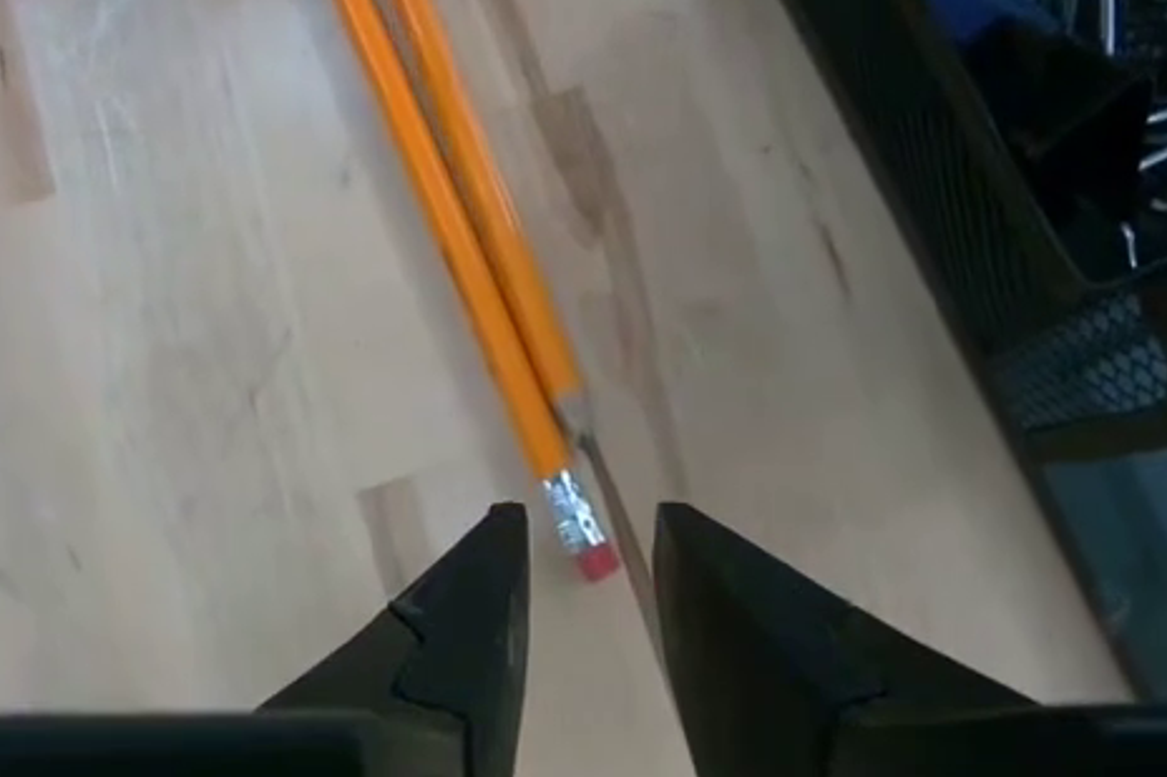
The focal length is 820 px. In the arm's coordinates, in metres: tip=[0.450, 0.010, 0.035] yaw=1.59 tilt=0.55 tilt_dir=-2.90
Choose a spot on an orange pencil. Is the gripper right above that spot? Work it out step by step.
Orange pencil: pixel (536, 426)
Spot straight below the gripper: (619, 551)
Gap right in the image ≈ -0.015 m
Gap up in the image ≈ 0.022 m
Image right, in the arm's axes = (cos(yaw), sin(yaw)) = (cos(1.59), sin(1.59)) = (-0.019, 1.000)
Image up, in the arm's axes = (-sin(yaw), cos(yaw)) = (-1.000, -0.019)
Move = gap right * image right + gap up * image up = -0.015 * (-0.019, 1.000) + 0.022 * (-1.000, -0.019) = (-0.022, -0.015) m
Target = tip + move = (0.450, 0.010) + (-0.022, -0.015) = (0.428, -0.005) m
Length of the move = sqrt((-0.022)^2 + (-0.015)^2) = 0.027 m
Lined up (within 0.02 m)? 0.027 >= 0.02, so no
